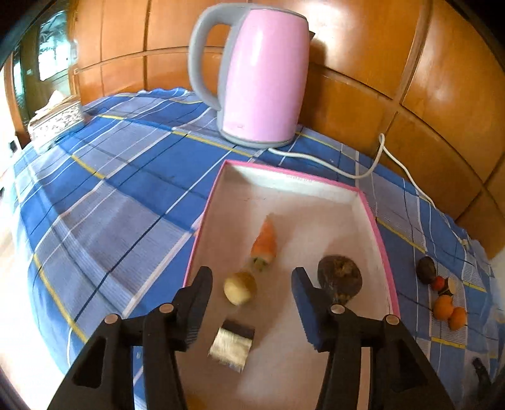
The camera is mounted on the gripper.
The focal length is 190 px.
Input: which way does the tray at <294, 185> move in the image to get to the small yellow-brown fruit at <240, 288>, up or down?
Output: down
Input: Camera-relative depth: does the small yellow-brown fruit at <240, 288> move closer or farther to get to the pink kettle?
Output: farther
Input: Is the 40 millimeters opening of the gripper wide enough for the small yellow-brown fruit at <240, 288>? True or false?
Output: true
Input: Moving the tray at <294, 185> toward the pink kettle: up or down, as seen in the picture?
Output: up
Input: the move from the pink kettle at <261, 75> to the blue checked cloth at <104, 202> in camera left/right, up/down, forward/back? (Unit: mm)
Output: left 197 millimeters, down 175 millimeters, back 21 millimeters
